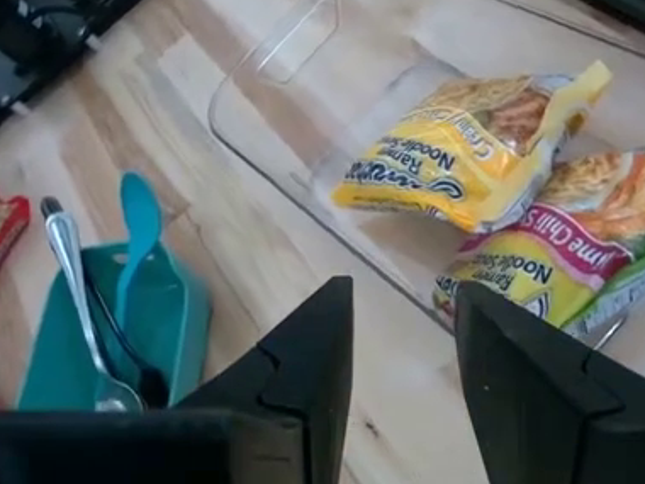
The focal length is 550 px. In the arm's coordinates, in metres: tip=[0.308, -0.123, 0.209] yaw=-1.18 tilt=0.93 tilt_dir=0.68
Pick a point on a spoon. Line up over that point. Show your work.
Spoon: pixel (58, 223)
Spot straight below the gripper: (524, 435)
Offset right in the picture ≈ -0.285 m
Offset up in the picture ≈ 0.138 m
Picture right, in the arm's axes = (cos(yaw), sin(yaw)) = (cos(-1.18), sin(-1.18)) = (0.381, -0.925)
Picture up, in the arm's axes = (-sin(yaw), cos(yaw)) = (0.925, 0.381)
Move = offset right × picture right + offset up × picture up = -0.285 × (0.381, -0.925) + 0.138 × (0.925, 0.381) = (0.019, 0.316) m
New position = tip + move = (0.308, -0.123) + (0.019, 0.316) = (0.327, 0.193) m
Distance to move = √(0.019² + 0.316²) = 0.317 m
Lined up already (within 0.02 m)? 0.317 ≥ 0.02, so no
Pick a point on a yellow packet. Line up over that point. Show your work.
Yellow packet: pixel (459, 165)
Spot straight below the gripper: (524, 435)
Offset right in the picture ≈ -0.007 m
Offset up in the picture ≈ 0.119 m
Picture right, in the arm's axes = (cos(yaw), sin(yaw)) = (cos(-1.18), sin(-1.18)) = (0.381, -0.925)
Picture up, in the arm's axes = (-sin(yaw), cos(yaw)) = (0.925, 0.381)
Move = offset right × picture right + offset up × picture up = -0.007 × (0.381, -0.925) + 0.119 × (0.925, 0.381) = (0.107, 0.052) m
New position = tip + move = (0.308, -0.123) + (0.107, 0.052) = (0.415, -0.071) m
Distance to move = √(0.107² + 0.052²) = 0.119 m
Lined up already (within 0.02 m)? 0.119 ≥ 0.02, so no
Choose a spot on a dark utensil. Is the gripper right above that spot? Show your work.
Dark utensil: pixel (153, 389)
Spot straight below the gripper: (524, 435)
Offset right in the picture ≈ -0.234 m
Offset up in the picture ≈ 0.036 m
Picture right, in the arm's axes = (cos(yaw), sin(yaw)) = (cos(-1.18), sin(-1.18)) = (0.381, -0.925)
Picture up, in the arm's axes = (-sin(yaw), cos(yaw)) = (0.925, 0.381)
Move = offset right × picture right + offset up × picture up = -0.234 × (0.381, -0.925) + 0.036 × (0.925, 0.381) = (-0.056, 0.230) m
New position = tip + move = (0.308, -0.123) + (-0.056, 0.230) = (0.252, 0.107) m
Distance to move = √((-0.056)² + 0.230²) = 0.237 m
Lined up (within 0.02 m)? 0.237 ≥ 0.02, so no
